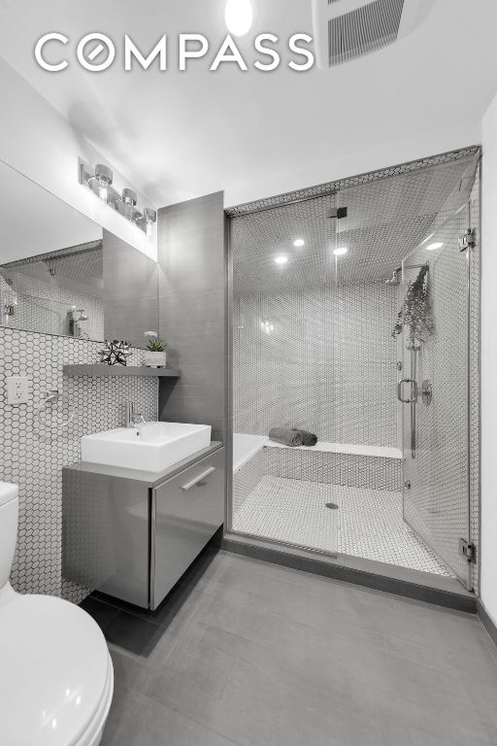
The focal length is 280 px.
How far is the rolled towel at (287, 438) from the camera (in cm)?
222.1
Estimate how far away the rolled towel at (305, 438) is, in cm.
217.8
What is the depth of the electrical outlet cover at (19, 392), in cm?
118.7
